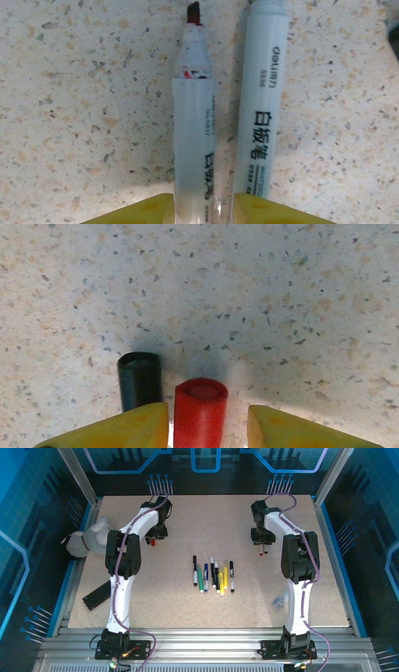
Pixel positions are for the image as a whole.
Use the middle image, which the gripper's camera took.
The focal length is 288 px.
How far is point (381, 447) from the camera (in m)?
0.064
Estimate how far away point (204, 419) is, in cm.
8.6
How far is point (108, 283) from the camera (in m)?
0.107
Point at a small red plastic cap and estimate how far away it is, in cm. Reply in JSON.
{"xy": [200, 433], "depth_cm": 8.8}
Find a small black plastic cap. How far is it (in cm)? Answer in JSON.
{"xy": [139, 379], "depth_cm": 9.7}
